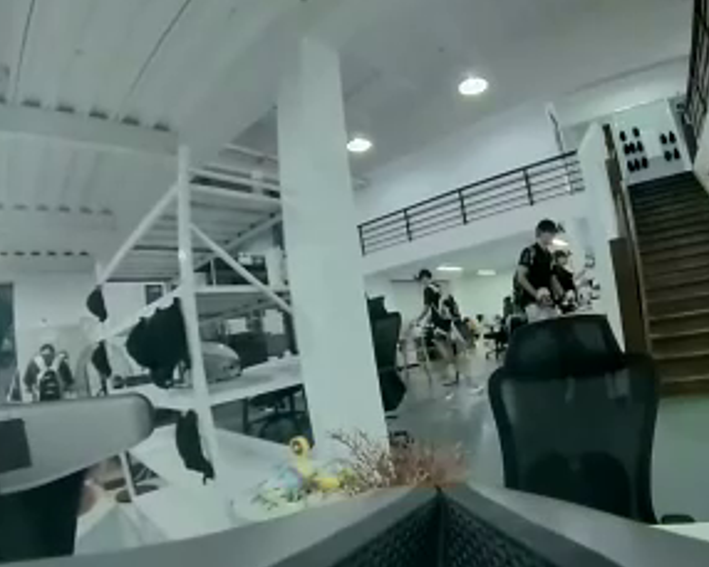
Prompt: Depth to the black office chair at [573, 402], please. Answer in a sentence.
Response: The black office chair at [573, 402] sits about 0.90 metres away.

